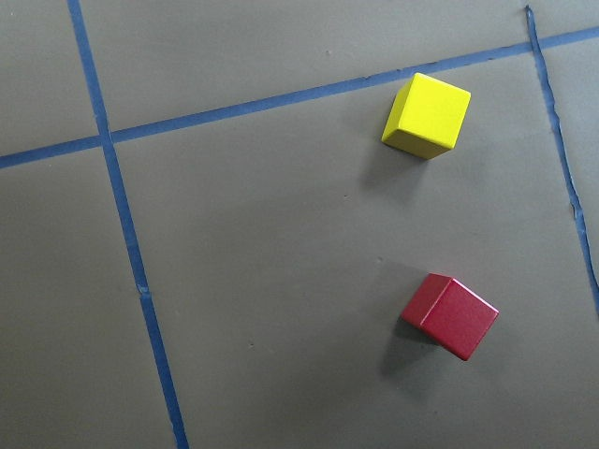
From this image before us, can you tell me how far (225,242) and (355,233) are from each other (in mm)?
115

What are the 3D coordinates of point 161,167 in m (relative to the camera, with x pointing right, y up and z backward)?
(-0.119, 0.051, -0.375)

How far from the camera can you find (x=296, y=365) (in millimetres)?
380

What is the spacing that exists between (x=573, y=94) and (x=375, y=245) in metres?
0.238

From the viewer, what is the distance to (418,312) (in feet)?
1.178

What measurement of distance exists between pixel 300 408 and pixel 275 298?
98 mm

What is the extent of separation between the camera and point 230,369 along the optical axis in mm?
376

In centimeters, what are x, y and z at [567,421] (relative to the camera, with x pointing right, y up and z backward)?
(24.8, -18.0, -40.0)

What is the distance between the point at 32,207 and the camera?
365 mm

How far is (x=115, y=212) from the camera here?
1.217 ft

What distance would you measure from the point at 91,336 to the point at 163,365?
0.065m

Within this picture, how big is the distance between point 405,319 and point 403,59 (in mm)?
234

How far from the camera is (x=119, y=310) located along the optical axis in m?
0.369

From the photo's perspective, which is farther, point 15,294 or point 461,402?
point 461,402

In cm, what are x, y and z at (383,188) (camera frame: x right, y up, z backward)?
(7.5, 3.5, -39.1)

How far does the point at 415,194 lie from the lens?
0.394 m

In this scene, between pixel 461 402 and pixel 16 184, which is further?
pixel 461 402

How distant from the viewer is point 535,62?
0.407 meters

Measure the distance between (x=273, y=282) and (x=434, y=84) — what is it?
0.211 meters

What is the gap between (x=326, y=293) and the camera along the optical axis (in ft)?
1.262
